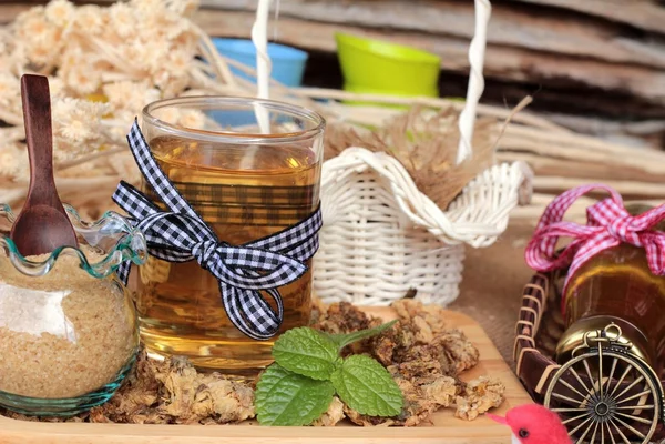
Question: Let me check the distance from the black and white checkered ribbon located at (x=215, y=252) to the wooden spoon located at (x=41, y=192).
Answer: Roughly 5.9 cm.

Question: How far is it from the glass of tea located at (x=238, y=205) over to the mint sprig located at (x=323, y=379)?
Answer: Roughly 6.3 cm.

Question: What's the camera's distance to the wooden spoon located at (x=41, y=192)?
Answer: Roughly 41.9 cm.

